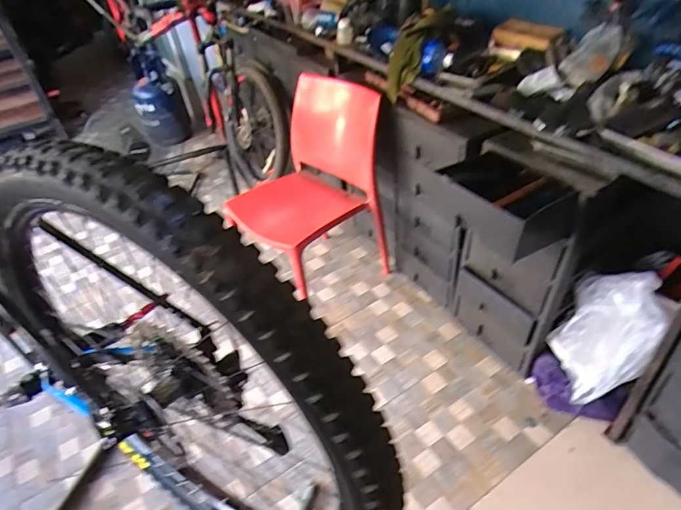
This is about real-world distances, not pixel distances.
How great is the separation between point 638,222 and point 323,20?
1393 millimetres

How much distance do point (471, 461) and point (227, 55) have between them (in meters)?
1.959

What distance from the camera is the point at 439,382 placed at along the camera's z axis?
65.79 inches

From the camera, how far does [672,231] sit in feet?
4.975

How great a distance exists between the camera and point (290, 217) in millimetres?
1850

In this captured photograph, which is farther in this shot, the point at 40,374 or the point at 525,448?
the point at 525,448

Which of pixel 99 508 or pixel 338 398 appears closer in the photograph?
pixel 338 398

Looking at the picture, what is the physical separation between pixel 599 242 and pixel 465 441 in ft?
2.486

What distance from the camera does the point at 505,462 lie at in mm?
1441

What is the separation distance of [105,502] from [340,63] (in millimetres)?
1780

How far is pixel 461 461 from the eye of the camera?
1.458 metres

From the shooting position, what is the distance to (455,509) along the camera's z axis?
1.355m

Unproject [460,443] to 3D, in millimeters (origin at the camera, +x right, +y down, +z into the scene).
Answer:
(382, 599, 1497)

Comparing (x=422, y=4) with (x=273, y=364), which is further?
(x=422, y=4)

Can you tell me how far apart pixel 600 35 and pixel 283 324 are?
4.432 feet

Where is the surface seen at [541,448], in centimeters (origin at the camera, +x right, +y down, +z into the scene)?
(62.0, 59.6, 145.5)

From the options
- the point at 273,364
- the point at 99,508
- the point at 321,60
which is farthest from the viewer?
the point at 321,60

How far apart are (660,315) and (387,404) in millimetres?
863

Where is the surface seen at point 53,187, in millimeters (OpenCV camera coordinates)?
(-276, -65, 453)

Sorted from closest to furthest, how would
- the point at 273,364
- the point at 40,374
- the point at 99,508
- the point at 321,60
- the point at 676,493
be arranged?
the point at 273,364
the point at 40,374
the point at 676,493
the point at 99,508
the point at 321,60

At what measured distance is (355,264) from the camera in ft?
7.157

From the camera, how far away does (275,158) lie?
8.652 ft

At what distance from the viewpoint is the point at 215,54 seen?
2.065 metres
